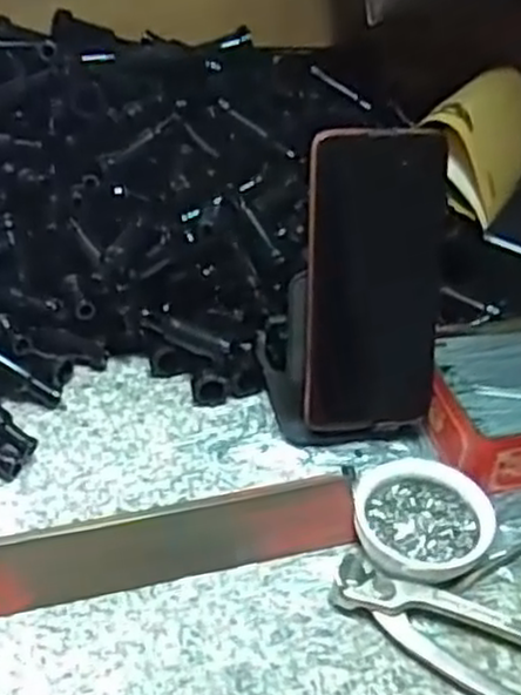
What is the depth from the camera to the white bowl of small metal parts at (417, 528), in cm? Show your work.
Opposite edges: (353, 522), (497, 523)
True span across the view ≈ 7.8 cm
Span in the image = sqrt((497 - 353)^2 + (523 - 522)^2) = 144 px
Focal length ≈ 850 px
Distance = focal length * true span / span in the image = 850 * 7.8 / 144 = 46.0 cm
